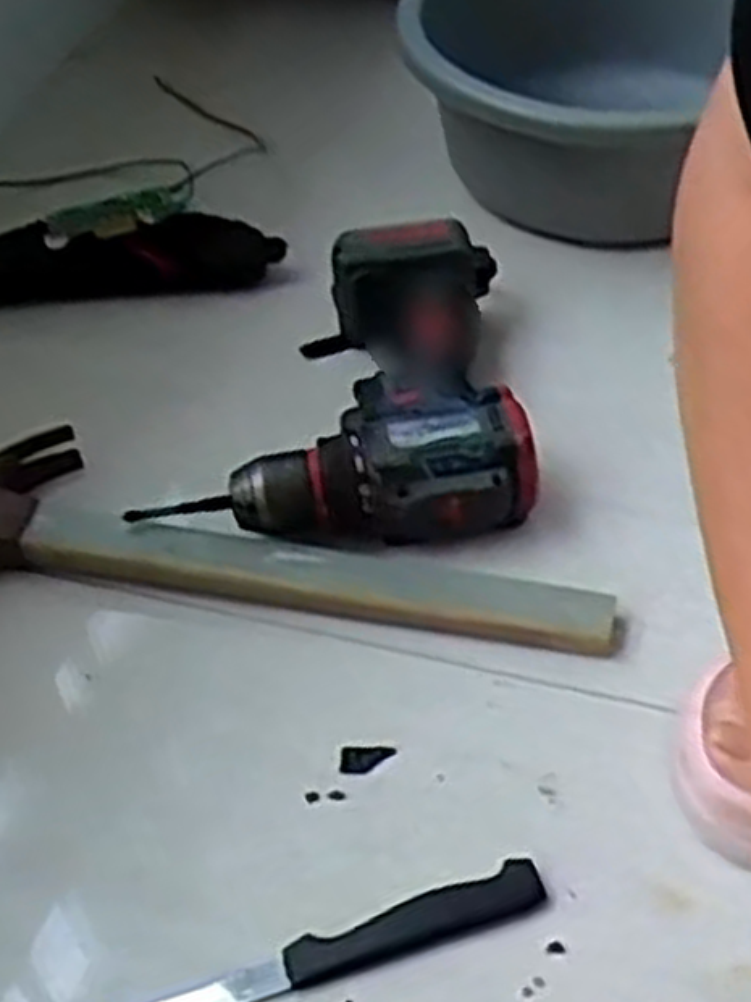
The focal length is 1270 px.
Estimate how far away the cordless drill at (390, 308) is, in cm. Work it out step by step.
Edge pixels: (125, 513), (531, 510)
Actual span ≈ 21.0 cm
Apparent span = √((531 - 125)² + (513 - 510)²) = 406 px
Depth = focal length · actual span / apparent span = 1270 · 21.0 / 406 = 65.7 cm
